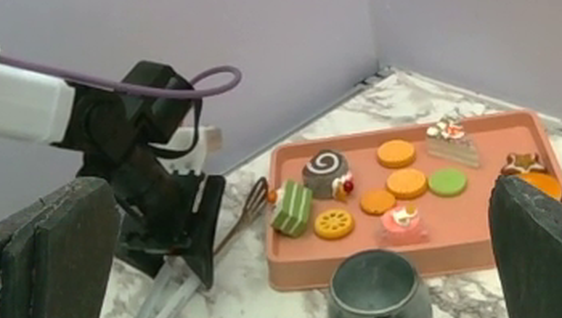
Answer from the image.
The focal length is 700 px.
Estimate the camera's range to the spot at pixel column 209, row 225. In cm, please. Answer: The camera is separated from the spot at pixel column 209, row 225 by 74.1 cm.
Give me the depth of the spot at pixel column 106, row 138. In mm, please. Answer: Seen from the camera, the spot at pixel column 106, row 138 lies at a depth of 608 mm.
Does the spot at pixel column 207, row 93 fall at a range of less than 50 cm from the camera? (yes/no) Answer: No
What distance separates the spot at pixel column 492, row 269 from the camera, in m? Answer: Along the camera's viewing axis, the spot at pixel column 492, row 269 is 0.727 m out.
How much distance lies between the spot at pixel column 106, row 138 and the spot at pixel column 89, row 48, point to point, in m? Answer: A string stretched from the spot at pixel column 106, row 138 to the spot at pixel column 89, row 48 would measure 0.275 m.
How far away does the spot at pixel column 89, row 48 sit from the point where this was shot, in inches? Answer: The distance between the lens and the spot at pixel column 89, row 48 is 33.3 in.
